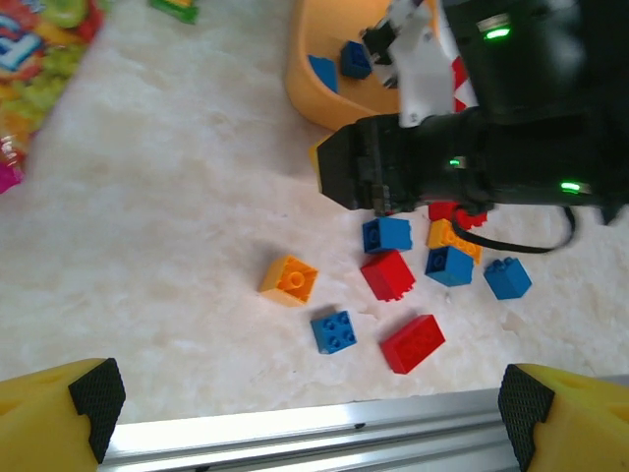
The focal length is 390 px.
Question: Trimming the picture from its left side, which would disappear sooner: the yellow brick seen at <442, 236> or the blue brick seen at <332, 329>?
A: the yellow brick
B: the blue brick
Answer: B

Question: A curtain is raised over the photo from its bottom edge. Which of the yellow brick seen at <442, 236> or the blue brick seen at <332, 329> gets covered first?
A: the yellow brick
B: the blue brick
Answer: B

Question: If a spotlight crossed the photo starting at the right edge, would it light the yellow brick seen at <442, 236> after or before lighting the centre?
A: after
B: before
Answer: B

